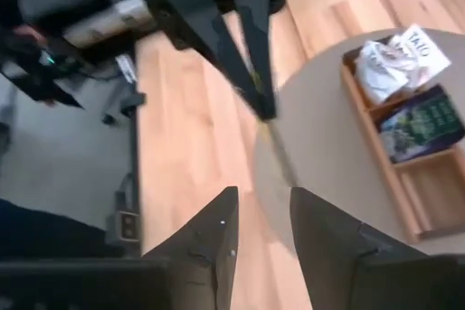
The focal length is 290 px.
Would someone who claims the dark packet seen at <422, 120> lies right of the image centre be mistaken? Answer in JSON.
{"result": "no"}
Suppose a hand presses on the camera-view right side of the dark packet seen at <422, 120> and shoves it sideways; will the dark packet seen at <422, 120> go toward the gripper or away from the gripper? Answer in JSON.
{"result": "toward the gripper"}
